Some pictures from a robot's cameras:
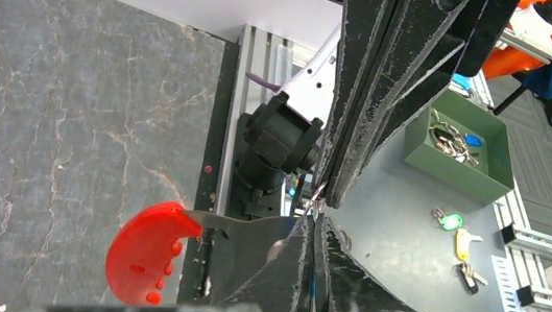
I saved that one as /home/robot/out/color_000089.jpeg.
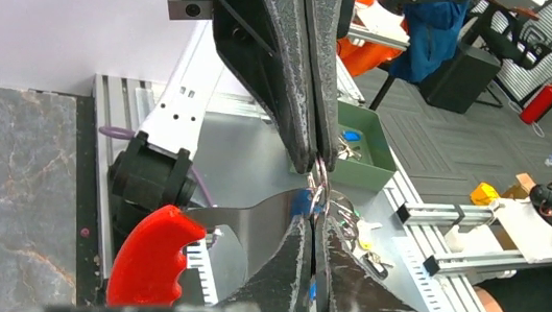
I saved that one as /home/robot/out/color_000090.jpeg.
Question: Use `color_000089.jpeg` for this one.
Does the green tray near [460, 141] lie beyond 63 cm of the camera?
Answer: yep

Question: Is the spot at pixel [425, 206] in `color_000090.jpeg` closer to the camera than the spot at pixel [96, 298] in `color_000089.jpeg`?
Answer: nope

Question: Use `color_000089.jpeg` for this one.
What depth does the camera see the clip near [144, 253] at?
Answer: ~19.2 cm

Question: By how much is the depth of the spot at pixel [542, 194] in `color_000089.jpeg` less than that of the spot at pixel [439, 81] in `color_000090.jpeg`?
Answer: 75.2 cm

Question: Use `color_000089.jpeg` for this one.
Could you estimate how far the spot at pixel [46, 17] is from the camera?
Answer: ~63.1 cm

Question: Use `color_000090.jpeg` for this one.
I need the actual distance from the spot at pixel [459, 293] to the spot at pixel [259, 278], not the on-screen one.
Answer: ~74.5 cm

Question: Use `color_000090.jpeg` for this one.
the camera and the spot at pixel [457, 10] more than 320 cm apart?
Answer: nope

